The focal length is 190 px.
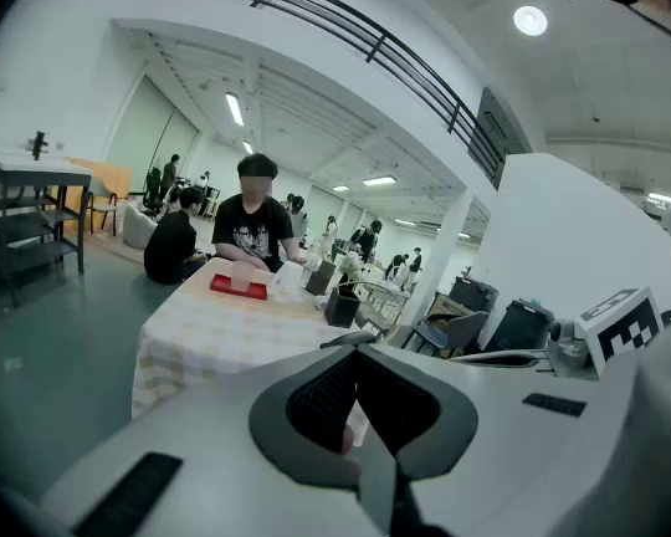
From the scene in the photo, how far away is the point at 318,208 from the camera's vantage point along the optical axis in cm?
521.4

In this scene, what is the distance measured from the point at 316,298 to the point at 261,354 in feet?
1.286

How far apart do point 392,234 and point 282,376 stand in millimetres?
5393

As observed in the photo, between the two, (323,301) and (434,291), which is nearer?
(323,301)

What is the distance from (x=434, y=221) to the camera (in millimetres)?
4196

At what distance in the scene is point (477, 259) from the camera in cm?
273.0

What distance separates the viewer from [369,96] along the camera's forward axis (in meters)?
1.497

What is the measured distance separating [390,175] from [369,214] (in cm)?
167.4

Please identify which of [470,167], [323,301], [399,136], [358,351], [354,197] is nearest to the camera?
[358,351]

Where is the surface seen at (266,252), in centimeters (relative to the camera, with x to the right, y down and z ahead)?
(-44.7, -9.7, 118.2)

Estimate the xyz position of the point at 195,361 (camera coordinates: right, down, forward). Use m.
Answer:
(-0.288, 0.193, 0.324)

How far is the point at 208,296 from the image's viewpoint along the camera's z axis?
518mm

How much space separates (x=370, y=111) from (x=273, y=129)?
2983 mm

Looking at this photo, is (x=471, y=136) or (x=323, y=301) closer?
(x=323, y=301)

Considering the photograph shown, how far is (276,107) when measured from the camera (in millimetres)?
2574

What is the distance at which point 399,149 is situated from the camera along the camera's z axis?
103.93 inches

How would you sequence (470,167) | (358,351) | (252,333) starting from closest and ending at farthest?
(358,351) < (252,333) < (470,167)

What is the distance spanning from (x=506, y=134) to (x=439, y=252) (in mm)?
3325

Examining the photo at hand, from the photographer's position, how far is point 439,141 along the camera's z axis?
1.916 metres

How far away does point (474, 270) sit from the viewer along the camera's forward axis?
9.003 ft

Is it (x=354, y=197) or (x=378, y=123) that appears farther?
(x=354, y=197)

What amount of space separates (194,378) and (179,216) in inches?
61.88

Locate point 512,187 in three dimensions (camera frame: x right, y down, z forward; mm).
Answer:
(3117, -1405, 2302)
